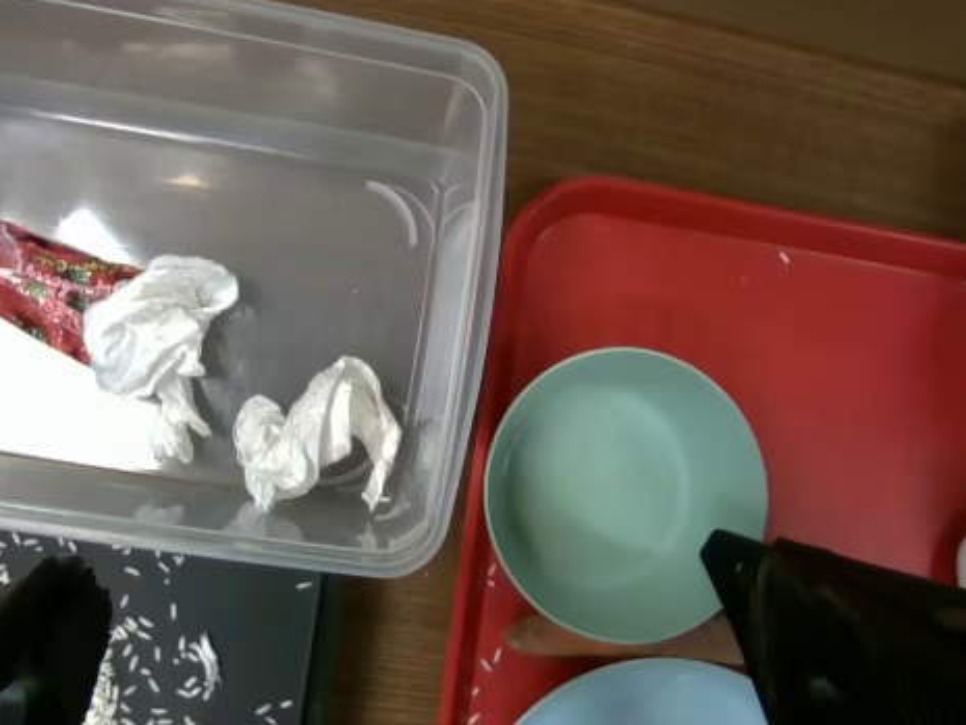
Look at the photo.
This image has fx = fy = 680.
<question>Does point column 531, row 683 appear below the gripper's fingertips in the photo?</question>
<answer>Yes.</answer>
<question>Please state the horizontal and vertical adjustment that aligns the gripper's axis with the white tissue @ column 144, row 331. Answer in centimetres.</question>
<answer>Shift 12.0 cm left and 4.4 cm down.</answer>
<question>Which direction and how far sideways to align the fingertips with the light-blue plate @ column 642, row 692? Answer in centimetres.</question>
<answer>It comes to 9.7 cm right.</answer>
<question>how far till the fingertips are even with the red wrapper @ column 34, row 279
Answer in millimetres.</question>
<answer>Around 208 mm to go.</answer>
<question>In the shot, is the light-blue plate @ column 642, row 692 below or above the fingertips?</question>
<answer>The light-blue plate @ column 642, row 692 appears below the fingertips in the shot.</answer>
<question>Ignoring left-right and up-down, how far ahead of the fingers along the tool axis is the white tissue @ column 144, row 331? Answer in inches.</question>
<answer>7.4 in more.</answer>
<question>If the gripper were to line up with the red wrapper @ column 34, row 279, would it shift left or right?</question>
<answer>The answer is left.</answer>
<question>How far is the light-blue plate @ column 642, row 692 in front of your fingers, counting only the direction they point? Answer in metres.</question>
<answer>Around 0.134 m forward.</answer>
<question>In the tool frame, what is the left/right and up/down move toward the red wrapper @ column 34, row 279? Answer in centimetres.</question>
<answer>It's 17.4 cm left and 2.8 cm down.</answer>
